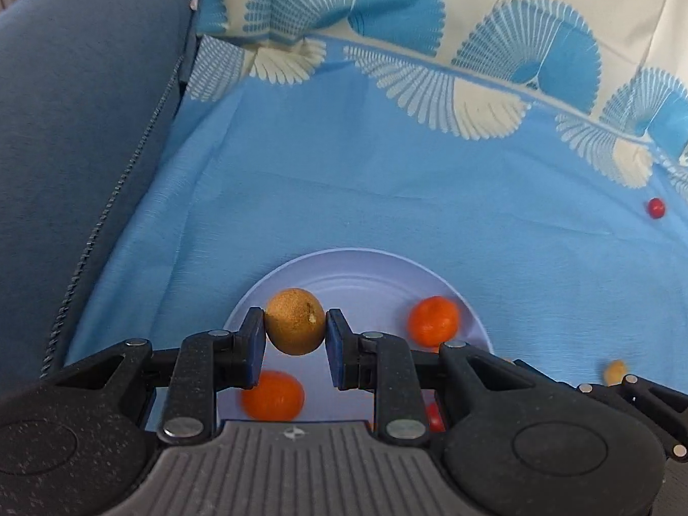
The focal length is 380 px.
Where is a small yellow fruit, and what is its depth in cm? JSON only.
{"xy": [295, 316], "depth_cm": 13.0}
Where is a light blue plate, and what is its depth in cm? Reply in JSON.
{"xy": [377, 289], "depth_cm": 27.0}
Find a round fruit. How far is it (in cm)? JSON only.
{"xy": [277, 396], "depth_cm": 20.0}
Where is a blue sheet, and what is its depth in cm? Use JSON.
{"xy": [269, 174], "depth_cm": 33.3}
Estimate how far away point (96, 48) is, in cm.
24.2
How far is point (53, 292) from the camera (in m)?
0.200
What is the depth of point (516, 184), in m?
0.362
